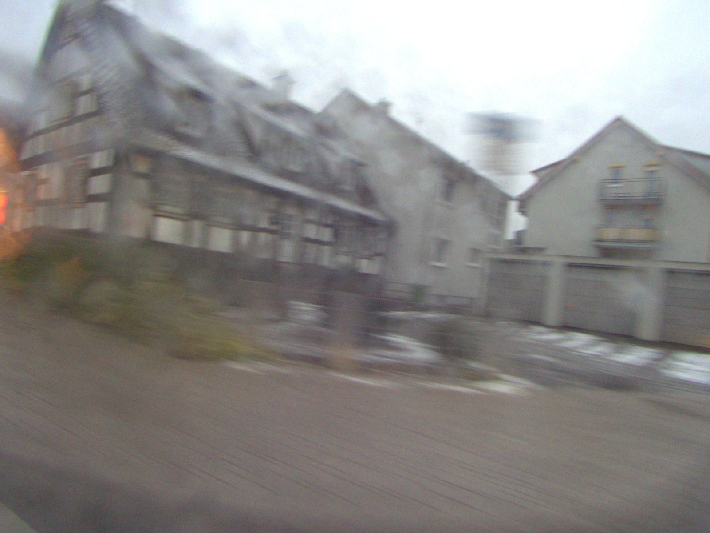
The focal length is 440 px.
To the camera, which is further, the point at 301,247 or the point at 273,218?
the point at 301,247

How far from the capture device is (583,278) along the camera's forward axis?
15.3 m

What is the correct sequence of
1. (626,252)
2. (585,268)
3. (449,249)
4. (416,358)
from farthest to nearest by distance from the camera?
(626,252) > (449,249) > (585,268) > (416,358)

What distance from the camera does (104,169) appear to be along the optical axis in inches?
466

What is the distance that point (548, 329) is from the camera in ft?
50.6

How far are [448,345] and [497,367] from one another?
80cm

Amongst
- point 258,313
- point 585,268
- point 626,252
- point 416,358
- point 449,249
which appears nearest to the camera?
point 258,313

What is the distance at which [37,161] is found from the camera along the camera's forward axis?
49.8 ft

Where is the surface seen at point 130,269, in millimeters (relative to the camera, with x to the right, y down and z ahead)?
(-3705, 49, 7352)

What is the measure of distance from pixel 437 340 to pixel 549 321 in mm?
10737

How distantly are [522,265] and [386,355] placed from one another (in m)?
11.7

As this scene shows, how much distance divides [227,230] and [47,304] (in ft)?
19.4

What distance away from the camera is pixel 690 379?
899 cm

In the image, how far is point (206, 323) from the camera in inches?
231

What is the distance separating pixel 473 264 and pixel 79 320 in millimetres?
19986

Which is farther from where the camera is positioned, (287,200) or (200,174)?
(287,200)

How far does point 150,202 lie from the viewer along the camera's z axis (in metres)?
12.0

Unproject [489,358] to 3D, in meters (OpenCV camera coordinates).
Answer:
(2.07, 1.35, 6.61)

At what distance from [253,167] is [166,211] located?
11.6 ft

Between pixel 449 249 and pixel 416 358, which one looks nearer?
pixel 416 358

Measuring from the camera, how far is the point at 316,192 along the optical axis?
17.1 metres

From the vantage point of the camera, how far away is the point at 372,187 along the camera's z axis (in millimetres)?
21574

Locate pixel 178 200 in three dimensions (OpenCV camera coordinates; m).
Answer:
(-5.18, -1.86, 13.08)
